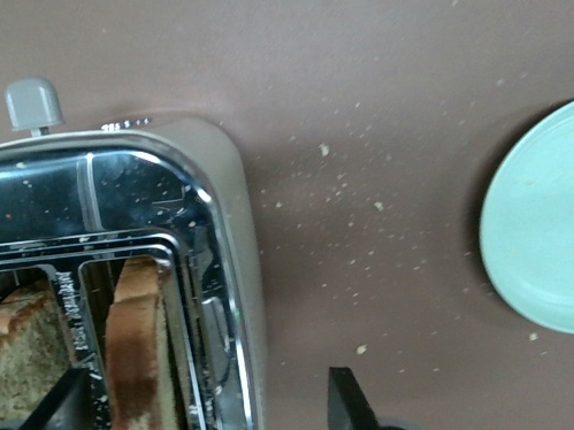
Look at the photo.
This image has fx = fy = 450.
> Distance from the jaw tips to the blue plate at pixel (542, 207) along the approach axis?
19.4 centimetres along the approach axis.
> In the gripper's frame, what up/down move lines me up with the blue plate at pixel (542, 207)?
Go 4.9 centimetres up.
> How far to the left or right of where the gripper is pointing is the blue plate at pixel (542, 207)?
My estimate is 25.3 centimetres to the right.
